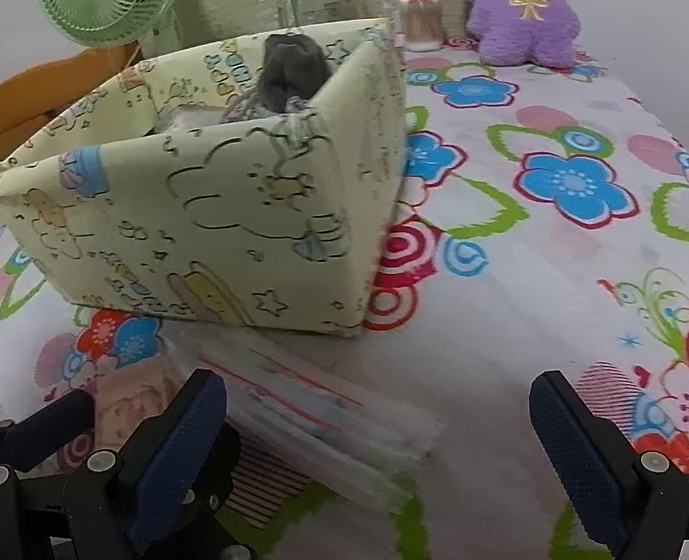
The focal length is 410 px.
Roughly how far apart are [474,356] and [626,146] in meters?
0.226

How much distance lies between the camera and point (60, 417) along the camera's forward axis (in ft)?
0.455

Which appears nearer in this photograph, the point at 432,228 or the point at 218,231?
the point at 218,231

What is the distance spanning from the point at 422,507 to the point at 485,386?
52 mm

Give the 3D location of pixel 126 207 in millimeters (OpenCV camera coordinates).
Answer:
(-83, -27, 140)

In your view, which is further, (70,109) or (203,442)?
(70,109)

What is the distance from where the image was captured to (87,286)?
190 millimetres

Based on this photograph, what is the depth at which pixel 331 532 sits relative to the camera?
0.118 m

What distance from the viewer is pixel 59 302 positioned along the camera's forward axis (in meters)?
0.228

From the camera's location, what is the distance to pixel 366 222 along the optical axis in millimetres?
156

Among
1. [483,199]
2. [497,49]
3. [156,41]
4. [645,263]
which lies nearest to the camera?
[645,263]

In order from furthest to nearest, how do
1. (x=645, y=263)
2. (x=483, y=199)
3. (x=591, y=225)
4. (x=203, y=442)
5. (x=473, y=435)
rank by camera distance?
(x=483, y=199), (x=591, y=225), (x=645, y=263), (x=473, y=435), (x=203, y=442)

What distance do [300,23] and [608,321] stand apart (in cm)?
44.9

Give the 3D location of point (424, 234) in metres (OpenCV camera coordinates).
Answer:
(0.042, -0.024, 0.213)

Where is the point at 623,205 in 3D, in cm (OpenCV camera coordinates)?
(16.5, -4.3, 20.3)

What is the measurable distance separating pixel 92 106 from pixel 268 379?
0.695 feet

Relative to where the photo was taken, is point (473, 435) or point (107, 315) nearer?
point (473, 435)

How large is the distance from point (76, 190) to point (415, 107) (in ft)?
0.926

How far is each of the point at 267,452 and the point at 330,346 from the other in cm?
5.2

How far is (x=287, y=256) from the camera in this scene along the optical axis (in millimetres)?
142

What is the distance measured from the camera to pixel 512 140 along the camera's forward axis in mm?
269

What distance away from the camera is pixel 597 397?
13.0 centimetres

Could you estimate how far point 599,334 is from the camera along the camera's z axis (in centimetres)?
14.9
